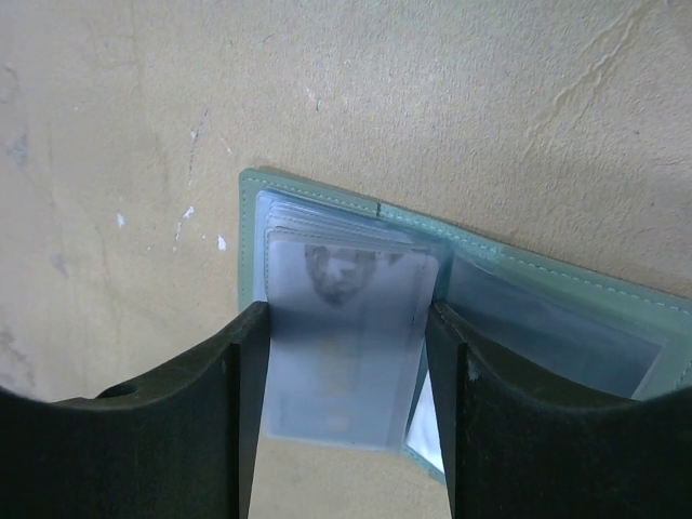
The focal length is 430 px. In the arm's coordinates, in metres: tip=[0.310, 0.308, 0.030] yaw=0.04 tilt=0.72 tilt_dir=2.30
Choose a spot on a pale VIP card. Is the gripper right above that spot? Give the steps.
Pale VIP card: at (349, 305)
Going straight down, the gripper lands at: (349, 310)
Gap right in the picture ≈ 0.003 m
Gap up in the picture ≈ 0.005 m
Picture right, in the arm's axes = (cos(yaw), sin(yaw)) = (cos(0.04), sin(0.04)) = (0.999, 0.040)
Picture up, in the arm's axes = (-sin(yaw), cos(yaw)) = (-0.040, 0.999)
Move = gap right × picture right + gap up × picture up = 0.003 × (0.999, 0.040) + 0.005 × (-0.040, 0.999) = (0.003, 0.005) m
Goal = tip + move = (0.310, 0.308) + (0.003, 0.005) = (0.313, 0.313) m
Distance to move = √(0.003² + 0.005²) = 0.006 m
Lined up (within 0.02 m)? 0.006 < 0.02, so yes
